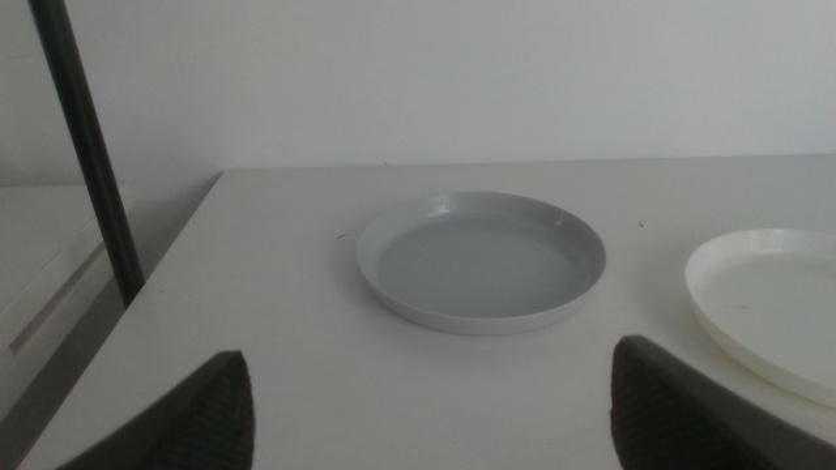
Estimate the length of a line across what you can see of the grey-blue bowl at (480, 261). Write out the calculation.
Actual size ≈ 18.6 cm
Edge pixels: (358, 263), (605, 263)
Size in the image = 605 - 358 = 247 px
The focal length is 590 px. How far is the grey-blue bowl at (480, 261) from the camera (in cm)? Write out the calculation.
Depth = focal length · actual size / size in the image = 590 · 18.6 / 247 = 44.4 cm
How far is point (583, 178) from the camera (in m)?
0.61
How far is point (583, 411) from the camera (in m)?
0.33
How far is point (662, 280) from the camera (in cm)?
44.4
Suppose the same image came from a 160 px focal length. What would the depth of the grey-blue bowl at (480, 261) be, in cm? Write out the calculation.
Depth = focal length · actual size / size in the image = 160 · 18.6 / 247 = 12.0 cm
